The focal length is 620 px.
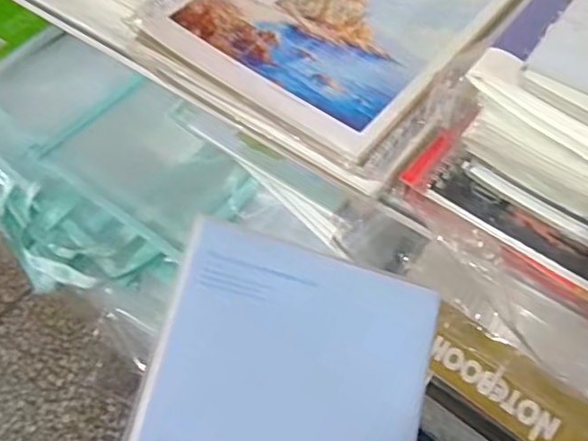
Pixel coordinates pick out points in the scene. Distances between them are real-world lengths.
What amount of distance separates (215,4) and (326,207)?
0.216 m

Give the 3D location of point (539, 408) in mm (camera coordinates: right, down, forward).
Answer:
(197, 150, 494)

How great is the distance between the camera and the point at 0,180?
710 millimetres

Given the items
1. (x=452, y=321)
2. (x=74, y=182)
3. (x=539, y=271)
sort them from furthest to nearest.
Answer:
1. (x=74, y=182)
2. (x=452, y=321)
3. (x=539, y=271)

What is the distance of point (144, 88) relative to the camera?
0.731m

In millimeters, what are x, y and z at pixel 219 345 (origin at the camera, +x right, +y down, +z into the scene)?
(-32, 56, 295)

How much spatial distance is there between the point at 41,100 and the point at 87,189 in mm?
140

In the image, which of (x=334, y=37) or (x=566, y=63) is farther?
(x=334, y=37)

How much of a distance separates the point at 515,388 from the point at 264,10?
0.365m

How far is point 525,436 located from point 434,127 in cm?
25.8

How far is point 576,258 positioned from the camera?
1.187ft

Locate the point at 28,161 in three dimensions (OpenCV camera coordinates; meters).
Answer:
(-0.277, -0.065, 0.696)

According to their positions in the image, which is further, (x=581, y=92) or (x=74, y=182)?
(x=74, y=182)

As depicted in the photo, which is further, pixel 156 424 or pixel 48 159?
pixel 48 159

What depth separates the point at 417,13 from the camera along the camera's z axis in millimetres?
472

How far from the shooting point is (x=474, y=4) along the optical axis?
1.549 ft

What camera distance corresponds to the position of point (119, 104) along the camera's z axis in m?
0.725

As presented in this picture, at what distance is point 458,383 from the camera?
0.527 meters

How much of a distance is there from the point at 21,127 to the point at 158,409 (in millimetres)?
540

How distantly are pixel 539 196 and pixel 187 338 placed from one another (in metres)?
0.213

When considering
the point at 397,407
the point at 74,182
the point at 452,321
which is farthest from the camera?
the point at 74,182

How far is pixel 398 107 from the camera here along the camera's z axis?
424 millimetres

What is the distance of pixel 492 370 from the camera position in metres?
0.519
